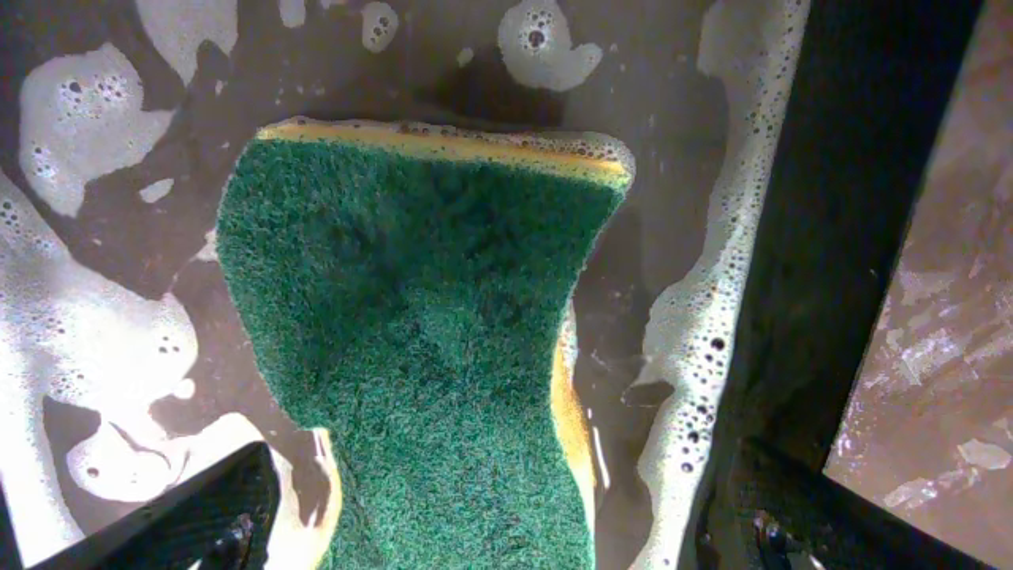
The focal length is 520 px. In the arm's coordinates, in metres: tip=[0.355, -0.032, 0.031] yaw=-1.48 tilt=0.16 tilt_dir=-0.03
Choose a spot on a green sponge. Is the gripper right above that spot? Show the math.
Green sponge: pixel (413, 334)
Going straight down, the gripper lands at: (503, 446)
Offset right in the image ≈ -0.016 m
Offset up in the image ≈ 0.025 m
Image right, in the arm's axes = (cos(yaw), sin(yaw)) = (cos(-1.48), sin(-1.48)) = (0.091, -0.996)
Image up, in the arm's axes = (-sin(yaw), cos(yaw)) = (0.996, 0.091)
Move = offset right × image right + offset up × image up = -0.016 × (0.091, -0.996) + 0.025 × (0.996, 0.091) = (0.023, 0.018) m
Target = tip + move = (0.355, -0.032) + (0.023, 0.018) = (0.378, -0.014) m
Distance to move = √(0.023² + 0.018²) = 0.029 m
Lined up (within 0.02 m)? 0.029 ≥ 0.02, so no
